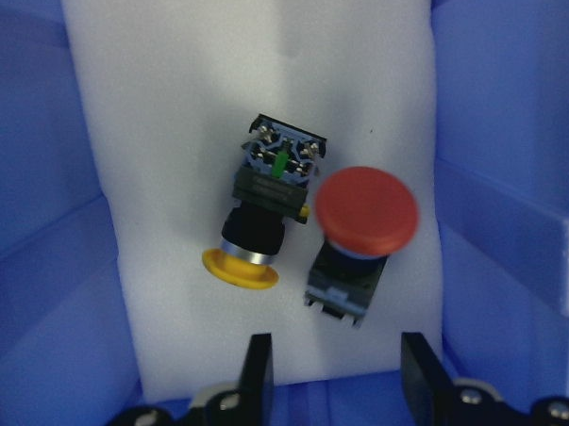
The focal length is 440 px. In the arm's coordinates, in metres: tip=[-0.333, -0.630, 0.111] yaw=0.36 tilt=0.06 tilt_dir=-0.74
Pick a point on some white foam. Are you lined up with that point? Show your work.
White foam: pixel (185, 54)
Going straight down, the gripper lands at: (326, 308)
Gap right in the picture ≈ -0.066 m
Gap up in the picture ≈ 0.120 m
Picture right, in the arm's axes = (cos(yaw), sin(yaw)) = (cos(0.36), sin(0.36)) = (0.936, 0.352)
Picture up, in the arm's axes = (-sin(yaw), cos(yaw)) = (-0.352, 0.936)
Move = gap right × picture right + gap up × picture up = -0.066 × (0.936, 0.352) + 0.120 × (-0.352, 0.936) = (-0.104, 0.089) m
New position = tip + move = (-0.333, -0.630) + (-0.104, 0.089) = (-0.437, -0.541) m
Distance to move = √((-0.104)² + 0.089²) = 0.137 m
Lined up (within 0.02 m)? 0.137 ≥ 0.02, so no
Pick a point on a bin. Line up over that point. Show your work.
Bin: pixel (519, 39)
Going straight down, the gripper lands at: (326, 308)
Gap right in the picture ≈ 0.064 m
Gap up in the picture ≈ 0.111 m
Picture right, in the arm's axes = (cos(yaw), sin(yaw)) = (cos(0.36), sin(0.36)) = (0.936, 0.352)
Picture up, in the arm's axes = (-sin(yaw), cos(yaw)) = (-0.352, 0.936)
Move = gap right × picture right + gap up × picture up = 0.064 × (0.936, 0.352) + 0.111 × (-0.352, 0.936) = (0.021, 0.126) m
New position = tip + move = (-0.333, -0.630) + (0.021, 0.126) = (-0.312, -0.504) m
Distance to move = √(0.021² + 0.126²) = 0.128 m
Lined up before the move (within 0.02 m)? 0.128 ≥ 0.02, so no
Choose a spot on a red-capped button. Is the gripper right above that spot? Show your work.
Red-capped button: pixel (368, 214)
Going straight down, the gripper lands at: (326, 308)
Gap right in the picture ≈ 0.017 m
Gap up in the picture ≈ 0.046 m
Picture right, in the arm's axes = (cos(yaw), sin(yaw)) = (cos(0.36), sin(0.36)) = (0.936, 0.352)
Picture up, in the arm's axes = (-sin(yaw), cos(yaw)) = (-0.352, 0.936)
Move = gap right × picture right + gap up × picture up = 0.017 × (0.936, 0.352) + 0.046 × (-0.352, 0.936) = (0.000, 0.049) m
New position = tip + move = (-0.333, -0.630) + (0.000, 0.049) = (-0.333, -0.581) m
Distance to move = √(0.000² + 0.049²) = 0.049 m
Lined up (within 0.02 m)? 0.049 ≥ 0.02, so no
